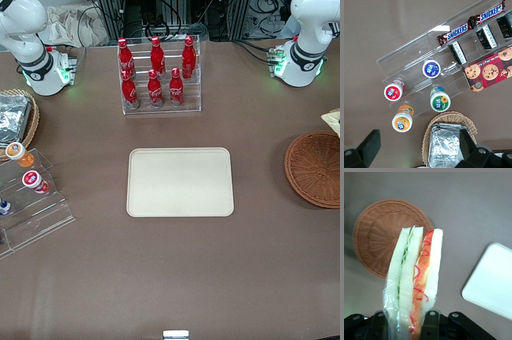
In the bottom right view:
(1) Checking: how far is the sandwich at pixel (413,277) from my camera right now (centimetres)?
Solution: 12.2 centimetres
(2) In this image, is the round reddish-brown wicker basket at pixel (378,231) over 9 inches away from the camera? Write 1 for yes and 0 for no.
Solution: 1
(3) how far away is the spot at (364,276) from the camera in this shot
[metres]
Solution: 0.573 metres
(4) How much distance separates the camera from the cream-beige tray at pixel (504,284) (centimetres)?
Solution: 57.0 centimetres
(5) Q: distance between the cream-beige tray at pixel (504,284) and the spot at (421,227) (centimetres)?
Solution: 54.0 centimetres
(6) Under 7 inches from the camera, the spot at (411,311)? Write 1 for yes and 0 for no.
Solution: 1
